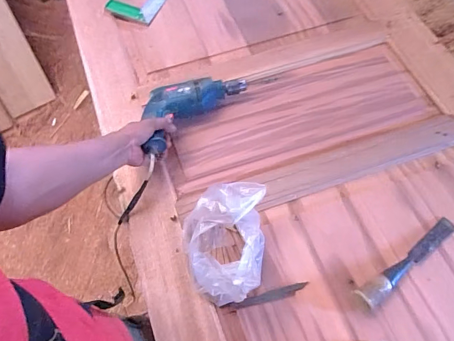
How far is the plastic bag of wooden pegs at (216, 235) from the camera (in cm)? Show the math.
Endpoints: (224, 183), (223, 305)
Physical size ~ 20.0 cm
Size in the image = sqrt((224 - 223)**2 + (305 - 183)**2) = 122 px
Focal length ~ 370 px
Distance = focal length * physical size / size in the image = 370 * 20.0 / 122 = 60.7 cm
